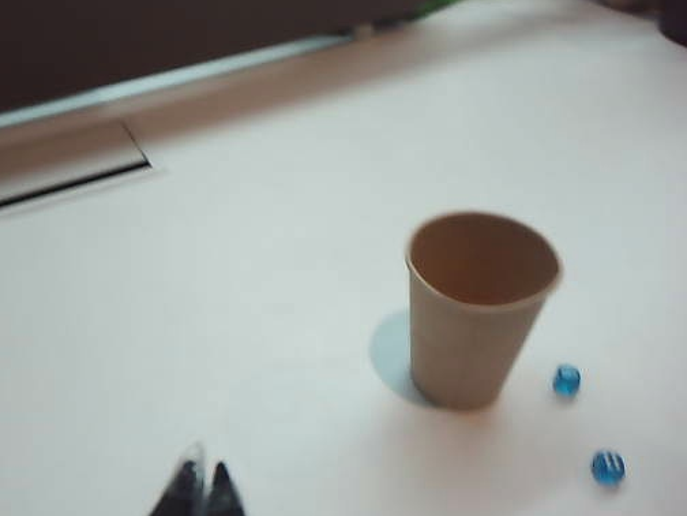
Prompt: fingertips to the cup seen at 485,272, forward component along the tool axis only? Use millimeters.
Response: About 234 mm, forward only.

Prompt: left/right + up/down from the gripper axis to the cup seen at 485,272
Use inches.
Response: Move the gripper 5.2 in right and 4.2 in down.

